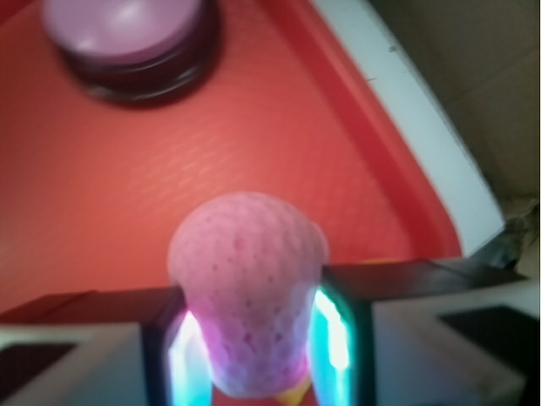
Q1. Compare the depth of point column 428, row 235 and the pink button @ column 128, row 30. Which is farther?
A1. My answer is point column 428, row 235.

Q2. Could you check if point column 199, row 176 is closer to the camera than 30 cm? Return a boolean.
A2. True

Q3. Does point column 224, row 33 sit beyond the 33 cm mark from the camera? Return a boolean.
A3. False

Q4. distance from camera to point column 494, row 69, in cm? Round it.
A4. Roughly 13 cm.

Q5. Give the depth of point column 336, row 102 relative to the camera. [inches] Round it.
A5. Roughly 6 in.

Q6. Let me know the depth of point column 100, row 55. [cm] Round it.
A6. The camera is 11 cm from point column 100, row 55.

